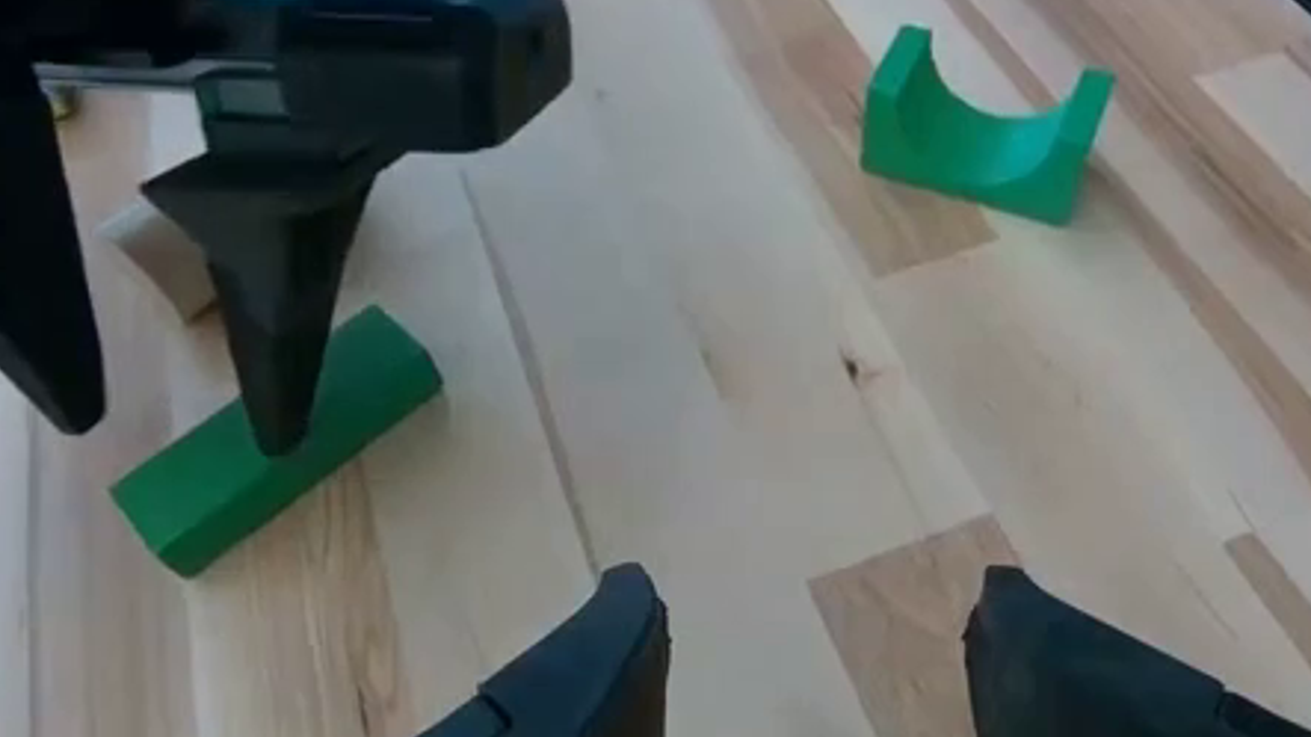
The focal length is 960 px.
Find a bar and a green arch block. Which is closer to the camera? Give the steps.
Bar: at (205, 495), depth ≈ 21.3 cm
Green arch block: at (981, 125), depth ≈ 27.1 cm
Comparison: 21.3 < 27.1
Closer to the camera: bar
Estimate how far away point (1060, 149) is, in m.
0.246
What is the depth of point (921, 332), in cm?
24.5
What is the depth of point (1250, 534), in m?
0.213
